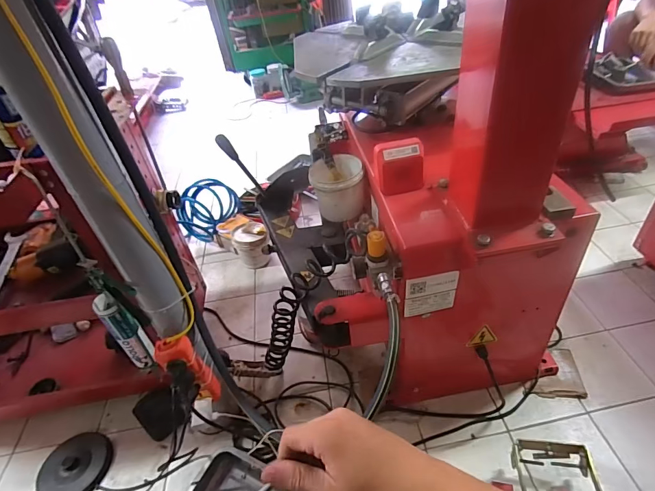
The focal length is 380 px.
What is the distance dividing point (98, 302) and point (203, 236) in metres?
0.92

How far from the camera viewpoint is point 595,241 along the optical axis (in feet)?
4.83

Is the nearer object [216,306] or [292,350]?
[292,350]

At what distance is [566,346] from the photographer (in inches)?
42.17

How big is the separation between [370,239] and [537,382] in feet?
2.22

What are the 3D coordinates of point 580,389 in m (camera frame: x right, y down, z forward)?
(0.661, 0.374, 0.964)

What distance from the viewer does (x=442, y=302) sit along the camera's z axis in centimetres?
74.4

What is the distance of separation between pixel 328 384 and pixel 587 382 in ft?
2.25

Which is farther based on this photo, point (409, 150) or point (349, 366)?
point (349, 366)

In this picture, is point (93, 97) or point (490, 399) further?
point (490, 399)

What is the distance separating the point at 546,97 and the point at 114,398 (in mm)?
1270

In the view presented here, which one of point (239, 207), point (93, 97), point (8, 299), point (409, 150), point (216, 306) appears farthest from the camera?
point (239, 207)

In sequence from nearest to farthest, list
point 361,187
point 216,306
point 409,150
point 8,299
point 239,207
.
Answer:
point 409,150 < point 361,187 < point 8,299 < point 216,306 < point 239,207

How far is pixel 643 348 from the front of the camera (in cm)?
103.2

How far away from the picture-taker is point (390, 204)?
0.78 m

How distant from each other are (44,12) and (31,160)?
262 millimetres

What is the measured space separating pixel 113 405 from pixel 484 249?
1.10m

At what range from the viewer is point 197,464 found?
3.136ft

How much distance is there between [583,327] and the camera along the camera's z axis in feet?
3.69

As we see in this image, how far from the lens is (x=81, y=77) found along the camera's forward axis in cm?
50.7

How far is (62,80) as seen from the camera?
49.0cm

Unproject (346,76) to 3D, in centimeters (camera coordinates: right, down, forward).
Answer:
(4.5, -38.4, 87.1)

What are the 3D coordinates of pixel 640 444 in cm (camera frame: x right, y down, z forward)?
(72.7, 46.2, 85.1)
